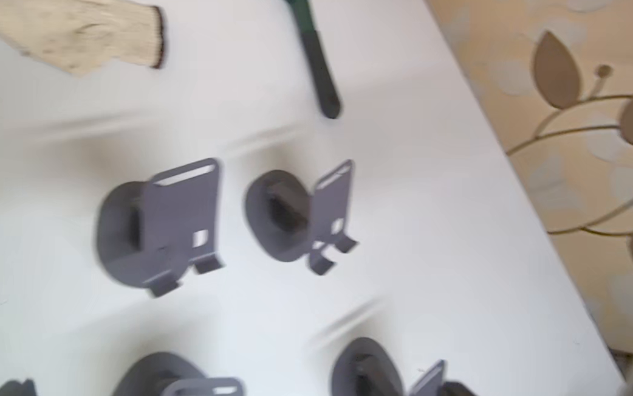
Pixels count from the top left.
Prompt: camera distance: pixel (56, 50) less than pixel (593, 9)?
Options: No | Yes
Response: Yes

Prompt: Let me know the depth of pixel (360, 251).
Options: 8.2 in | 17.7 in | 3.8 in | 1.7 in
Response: 17.7 in

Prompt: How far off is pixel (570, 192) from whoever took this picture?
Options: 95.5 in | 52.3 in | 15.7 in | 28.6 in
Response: 28.6 in

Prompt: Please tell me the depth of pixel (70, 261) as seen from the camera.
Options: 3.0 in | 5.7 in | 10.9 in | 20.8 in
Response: 10.9 in

